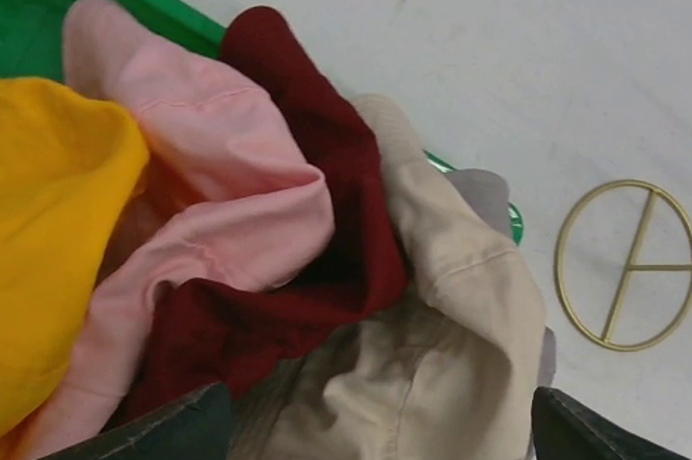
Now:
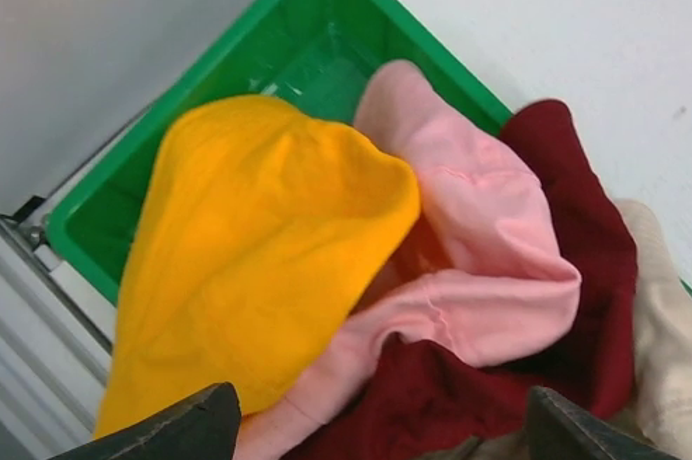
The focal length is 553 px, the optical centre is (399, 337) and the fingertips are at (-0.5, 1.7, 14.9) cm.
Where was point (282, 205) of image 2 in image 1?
out of view
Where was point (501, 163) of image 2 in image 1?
[223, 83]
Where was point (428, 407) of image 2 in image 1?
[227, 345]
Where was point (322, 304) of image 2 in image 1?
[61, 274]
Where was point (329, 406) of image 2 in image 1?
[119, 376]
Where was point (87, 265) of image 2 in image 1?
out of view
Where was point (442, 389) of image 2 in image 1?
[231, 323]
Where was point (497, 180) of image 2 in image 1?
[223, 101]
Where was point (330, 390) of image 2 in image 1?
[113, 360]
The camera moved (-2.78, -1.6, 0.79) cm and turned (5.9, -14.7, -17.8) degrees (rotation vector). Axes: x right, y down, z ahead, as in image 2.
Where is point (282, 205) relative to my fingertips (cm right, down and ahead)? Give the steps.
In image 1: out of view, so can't triangulate
Estimated depth ≈ 29.5 cm
Right of the camera = (x - centre x) × depth / focal length = (282 - 399) × 29.5 / 553 = -6.2 cm
Down from the camera = (y - centre y) × depth / focal length = (205 - 337) × 29.5 / 553 = -7.0 cm
Offset = (right, down, depth) - fingertips = (-6.2, -7.0, 29.5) - (-0.5, 1.7, 14.9) = (-5.7, -8.7, 14.6) cm
Is that point where the fingertips would close? no
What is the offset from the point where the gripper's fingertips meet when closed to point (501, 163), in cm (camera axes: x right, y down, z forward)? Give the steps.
In image 1: (223, 83)
Lens distortion: small
Without the rotation = (223, 83) rotated by (-5.9, 14.7, 17.8) degrees = (443, 138)
Parallax in x = 443 - 501 = -58 px
Pixels from centre = 443 - 399 = 44 px
Depth = (focal length × move right - pixels from centre × move ahead) / parallax = (553 × (-2.78) - 44 × 0.79) / (-58) = (-1537.34 - 34.76) / (-58) = -1572.1 / (-58) = 27.1 cm
Right of the camera = (x - centre x) × depth / focal length = (501 - 399) × 27.1 / 553 = 5.0 cm
Down from the camera = (y - centre y) × depth / focal length = (163 - 337) × 27.1 / 553 = -8.5 cm
Offset = (right, down, depth) - fingertips = (5.0, -8.5, 27.1) - (-0.5, 1.7, 14.9) = (5.5, -10.2, 12.2) cm
Is that point where the fingertips would close? no
